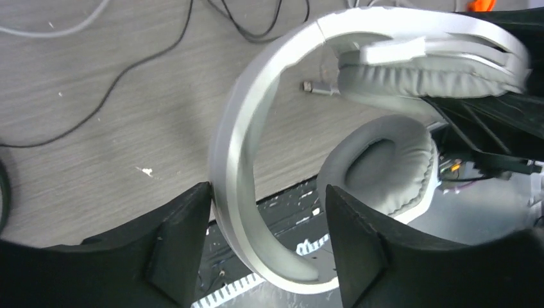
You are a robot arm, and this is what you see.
<question>For the spot at pixel (170, 103) and the spot at pixel (117, 245), whose distance to the camera is larger?
(A) the spot at pixel (117, 245)
(B) the spot at pixel (170, 103)</question>
<answer>B</answer>
<question>what depth is the spot at pixel (365, 25) at
(A) 12.5 centimetres
(B) 6.8 centimetres</question>
<answer>A</answer>
<question>Estimate the camera's range to the spot at pixel (417, 53).
(A) 12.9 centimetres
(B) 7.5 centimetres</question>
<answer>A</answer>
<question>the depth at the spot at pixel (524, 194)?
(A) 134.8 centimetres
(B) 66.1 centimetres</question>
<answer>B</answer>
<question>Guess how far the spot at pixel (144, 60) is from the lens.
(A) 23.0 centimetres
(B) 33.4 centimetres</question>
<answer>B</answer>
<question>distance the spot at pixel (144, 60) and the spot at pixel (170, 103)
(A) 5.8 centimetres
(B) 12.6 centimetres</question>
<answer>A</answer>
<question>How far is the spot at pixel (71, 121) from me, looking through this camera?
(A) 31.8 centimetres
(B) 57.5 centimetres</question>
<answer>A</answer>
<question>What is the true 3D distance from the spot at pixel (365, 25) to the spot at pixel (524, 194)?
(A) 55.6 centimetres
(B) 79.5 centimetres
(C) 27.3 centimetres
(D) 38.9 centimetres</question>
<answer>B</answer>
